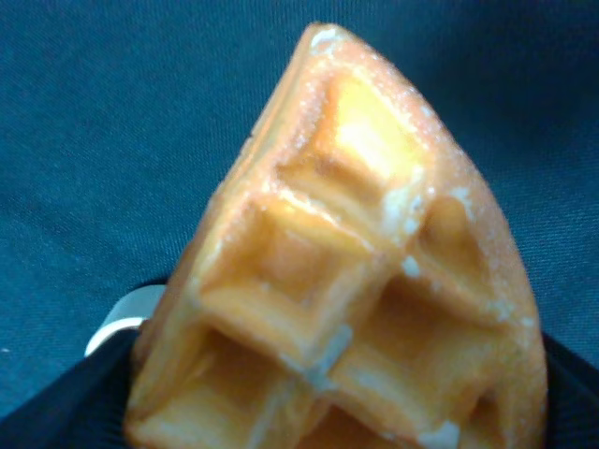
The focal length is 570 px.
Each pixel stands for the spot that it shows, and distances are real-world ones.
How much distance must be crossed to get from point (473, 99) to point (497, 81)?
0.012 metres

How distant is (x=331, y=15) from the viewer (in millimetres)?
246

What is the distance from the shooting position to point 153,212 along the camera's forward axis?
0.911ft

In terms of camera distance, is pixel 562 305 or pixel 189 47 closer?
pixel 189 47

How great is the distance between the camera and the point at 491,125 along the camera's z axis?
259 millimetres

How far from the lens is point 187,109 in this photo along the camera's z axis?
0.260 metres

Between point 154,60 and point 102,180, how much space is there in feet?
0.206

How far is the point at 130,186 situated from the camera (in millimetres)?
274

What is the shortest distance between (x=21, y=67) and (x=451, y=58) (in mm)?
190

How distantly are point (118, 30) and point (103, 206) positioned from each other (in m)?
0.082

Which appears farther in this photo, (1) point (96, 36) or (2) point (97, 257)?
(2) point (97, 257)

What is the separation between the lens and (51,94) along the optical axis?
0.260 metres

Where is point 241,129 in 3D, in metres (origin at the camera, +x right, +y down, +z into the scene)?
(-0.027, -0.043, 0.263)

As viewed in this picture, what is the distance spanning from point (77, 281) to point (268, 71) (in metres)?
0.144

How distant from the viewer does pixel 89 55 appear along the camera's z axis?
254 millimetres

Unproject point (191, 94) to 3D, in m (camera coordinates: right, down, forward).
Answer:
(-0.049, -0.058, 0.258)

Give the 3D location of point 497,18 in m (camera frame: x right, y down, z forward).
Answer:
(0.084, -0.087, 0.244)

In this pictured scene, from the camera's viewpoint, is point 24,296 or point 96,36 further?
point 24,296

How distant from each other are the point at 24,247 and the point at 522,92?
24.8cm

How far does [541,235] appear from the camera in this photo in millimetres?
277

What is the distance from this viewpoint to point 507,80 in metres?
0.252
